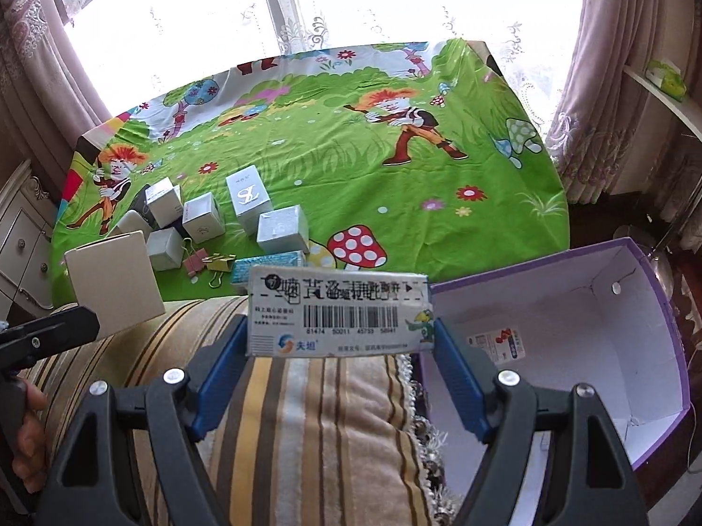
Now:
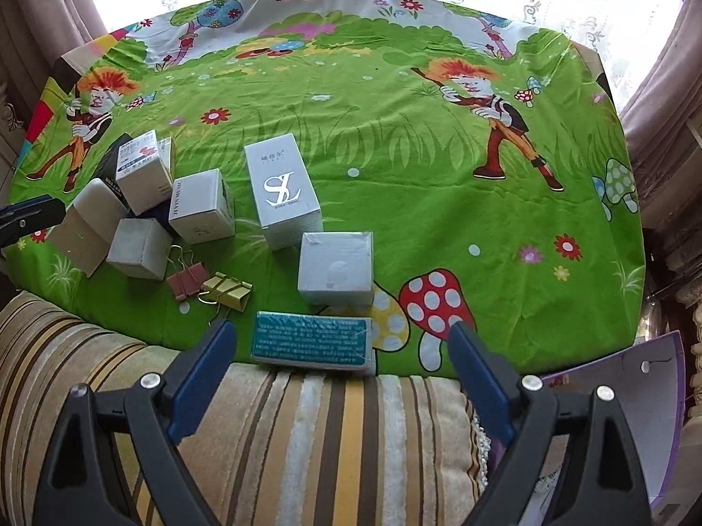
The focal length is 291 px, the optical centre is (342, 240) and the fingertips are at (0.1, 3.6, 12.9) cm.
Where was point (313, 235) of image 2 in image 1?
[266, 214]
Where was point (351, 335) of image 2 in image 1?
[288, 260]
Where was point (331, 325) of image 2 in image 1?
[277, 257]
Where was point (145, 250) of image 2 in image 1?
[167, 245]
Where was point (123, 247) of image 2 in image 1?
[153, 247]
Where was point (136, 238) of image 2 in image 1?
[161, 241]
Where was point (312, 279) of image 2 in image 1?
[264, 235]
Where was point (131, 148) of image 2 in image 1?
[153, 188]
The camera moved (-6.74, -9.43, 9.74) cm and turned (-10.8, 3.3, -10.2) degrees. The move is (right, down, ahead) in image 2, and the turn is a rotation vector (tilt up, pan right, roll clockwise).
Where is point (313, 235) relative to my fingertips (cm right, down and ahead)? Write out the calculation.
Match in image 1: (266, 214)
Lens distortion: small
With the camera's turn undone = (266, 214) rotated by (10.8, -3.3, 10.2) degrees = (256, 141)
Parallax in y = 141 - 235 = -94 px
Pixels from centre = 141 - 240 = -99 px
Depth = (focal length × move down - pixels from centre × move ahead) / parallax = (291 × (-9.43) - (-99) × 9.74) / (-94) = (-2744.13 - (-964.26)) / (-94) = -1779.87 / (-94) = 18.9 cm
Right of the camera = (x - centre x) × depth / focal length = (313 - 342) × 18.9 / 291 = -1.9 cm
Down from the camera = (y - centre y) × depth / focal length = (235 - 240) × 18.9 / 291 = -0.3 cm
From the fingertips = (right, down, depth) - fingertips = (-1.9, -0.3, 18.9) - (0.1, 3.6, 12.9) = (-2.0, -3.9, 6.0) cm
Would closing now pinch that exact spot? no
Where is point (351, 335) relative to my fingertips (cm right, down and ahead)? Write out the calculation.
Match in image 1: (288, 260)
Lens distortion: small
With the camera's turn undone = (288, 260) rotated by (10.8, -3.3, 10.2) degrees = (272, 193)
Parallax in y = 193 - 335 = -142 px
Pixels from centre = 193 - 240 = -47 px
Depth = (focal length × move down - pixels from centre × move ahead) / parallax = (291 × (-9.43) - (-47) × 9.74) / (-142) = (-2744.13 - (-457.78)) / (-142) = -2286.35 / (-142) = 16.1 cm
Right of the camera ≈ 0.5 cm
Down from the camera ≈ 5.5 cm
From the fingertips = (right, down, depth) - fingertips = (0.5, 5.5, 16.1) - (0.1, 3.6, 12.9) = (0.4, 1.9, 3.2) cm
Would closing now pinch that exact spot? no
